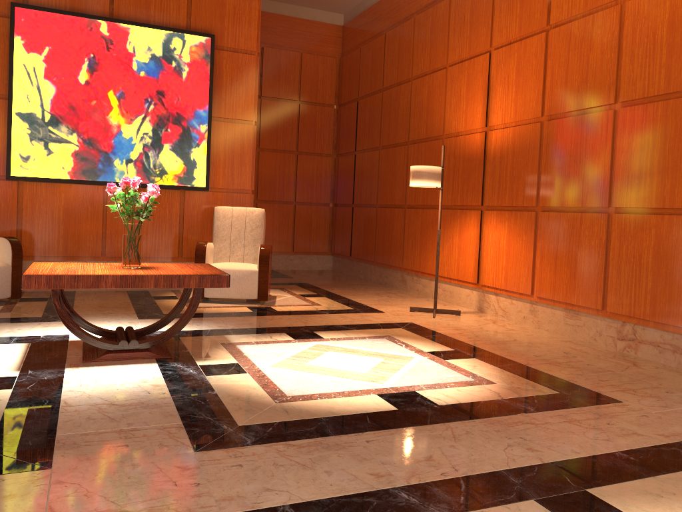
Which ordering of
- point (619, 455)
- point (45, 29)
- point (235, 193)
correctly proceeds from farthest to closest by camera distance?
point (235, 193) > point (45, 29) > point (619, 455)

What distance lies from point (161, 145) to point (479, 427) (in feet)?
16.0

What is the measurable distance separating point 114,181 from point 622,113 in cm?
487

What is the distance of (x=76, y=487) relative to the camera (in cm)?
197

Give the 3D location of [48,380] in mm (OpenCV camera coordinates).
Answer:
(-1548, 783, 3127)

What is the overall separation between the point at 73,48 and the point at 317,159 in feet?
14.0

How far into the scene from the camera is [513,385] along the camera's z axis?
345cm

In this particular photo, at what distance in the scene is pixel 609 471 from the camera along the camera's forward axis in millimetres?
2298

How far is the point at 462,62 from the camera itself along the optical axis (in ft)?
21.2

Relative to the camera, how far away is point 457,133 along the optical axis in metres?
6.49

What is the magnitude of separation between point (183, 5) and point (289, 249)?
4.12 m

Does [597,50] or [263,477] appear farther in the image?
[597,50]

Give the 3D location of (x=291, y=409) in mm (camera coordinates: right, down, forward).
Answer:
(-239, 854, 2844)

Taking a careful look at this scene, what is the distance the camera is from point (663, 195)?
4.12 meters

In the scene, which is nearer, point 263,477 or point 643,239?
point 263,477

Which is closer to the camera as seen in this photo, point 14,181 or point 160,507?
point 160,507

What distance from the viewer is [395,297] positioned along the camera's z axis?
6848 millimetres

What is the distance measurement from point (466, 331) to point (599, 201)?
150 cm

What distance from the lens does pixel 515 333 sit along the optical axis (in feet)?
16.4

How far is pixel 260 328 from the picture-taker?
4738 millimetres

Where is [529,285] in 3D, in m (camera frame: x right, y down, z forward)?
(1.70, 0.48, 5.35)

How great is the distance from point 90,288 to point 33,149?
3218mm

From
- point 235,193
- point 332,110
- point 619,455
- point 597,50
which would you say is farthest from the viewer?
point 332,110
